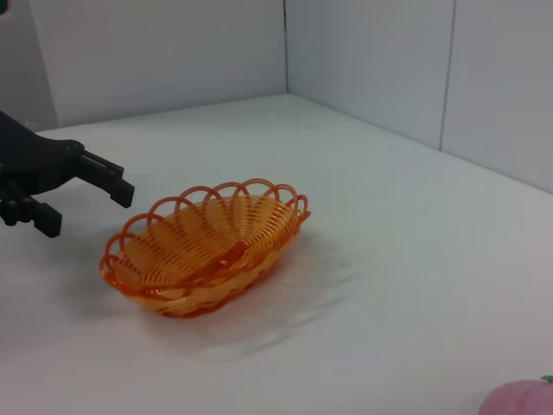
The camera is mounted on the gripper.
<question>Please tell me the depth of the peach at x=520, y=400 as seen from the camera. [centimetres] Round it.</question>
<answer>23</answer>
<question>What's the depth to the surface at x=530, y=62, in centimetres? Round it.</question>
<answer>49</answer>
<question>The surface at x=264, y=66 or the surface at x=141, y=270, farther from camera?</question>
<answer>surface at x=264, y=66</answer>
<question>Depth reading at the surface at x=505, y=194, in centimetres? Round it.</question>
<answer>51</answer>
<question>How much distance lies between the peach at x=520, y=400 and the surface at x=264, y=66, point to point, in centimetres? Round it.</question>
<answer>78</answer>
<question>I'd like the distance from the camera to the surface at x=195, y=134. [centimetres] Round it.</question>
<answer>74</answer>
